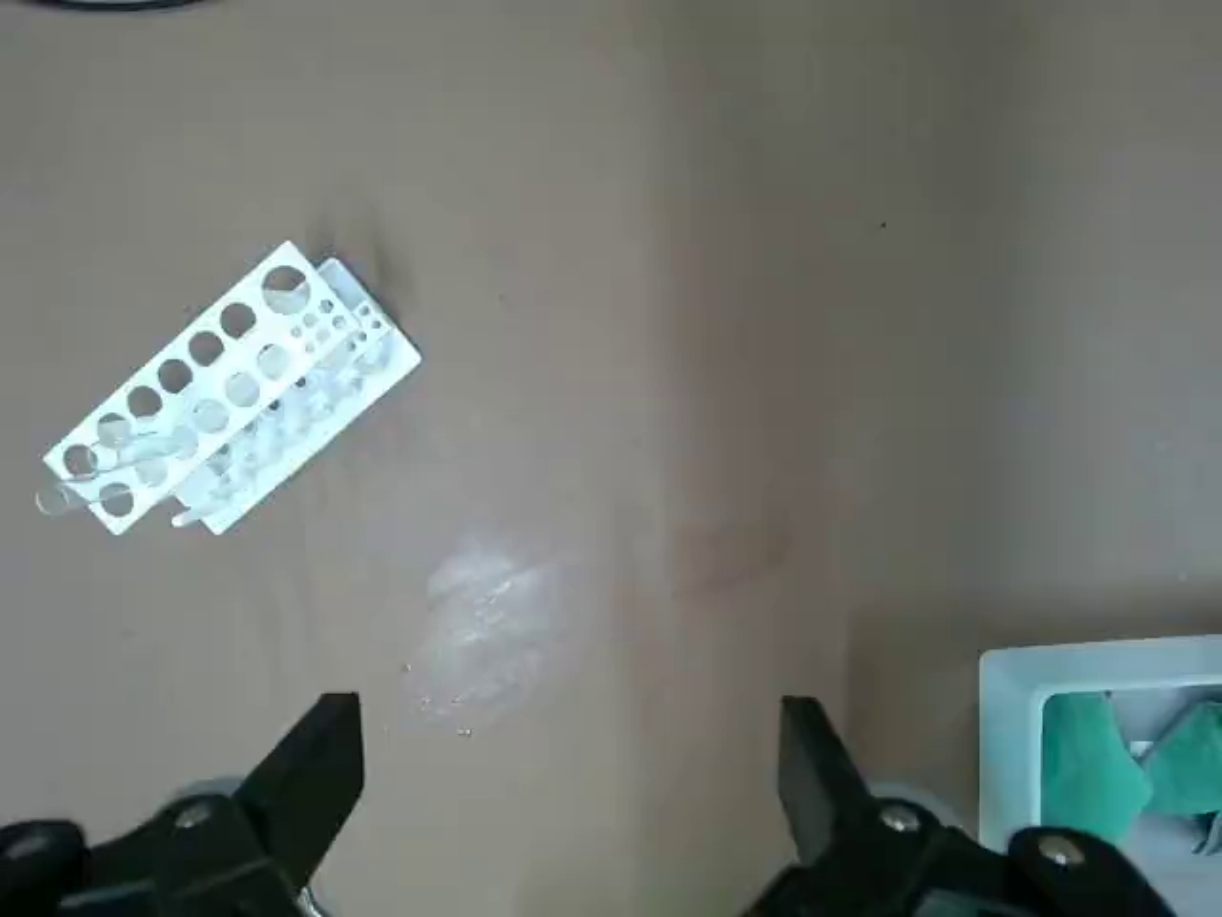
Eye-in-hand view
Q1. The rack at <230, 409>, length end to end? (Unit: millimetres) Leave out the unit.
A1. 240

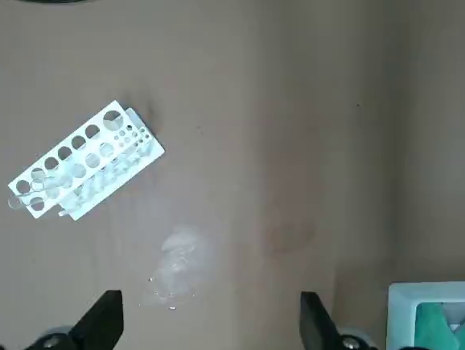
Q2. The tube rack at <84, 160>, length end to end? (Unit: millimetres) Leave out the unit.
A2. 239

